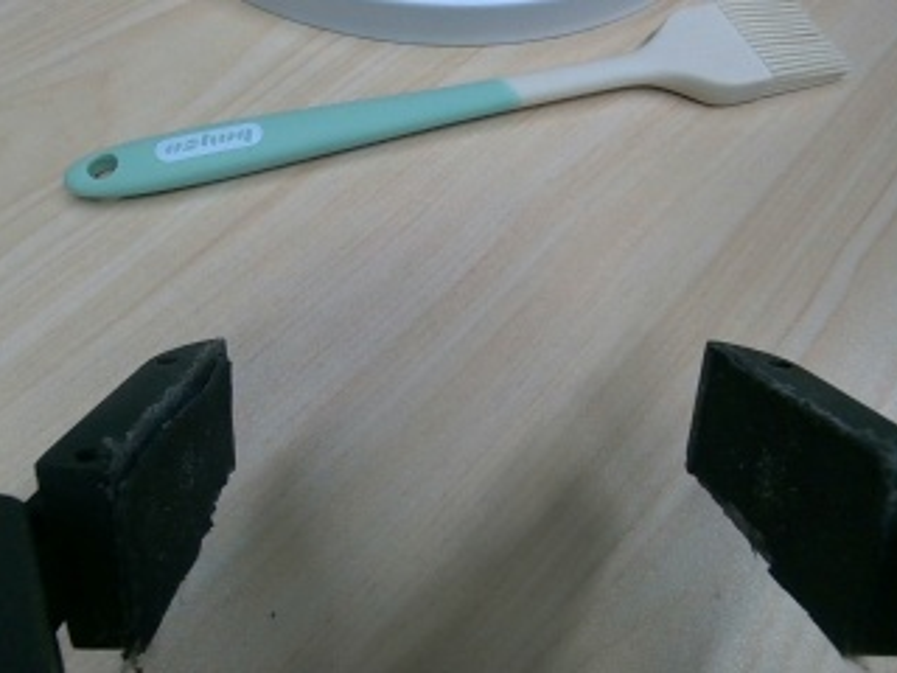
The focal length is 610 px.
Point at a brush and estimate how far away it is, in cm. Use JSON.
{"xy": [433, 107], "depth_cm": 14.9}
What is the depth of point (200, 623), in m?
0.10
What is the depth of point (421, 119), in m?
0.15
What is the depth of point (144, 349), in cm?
12.6
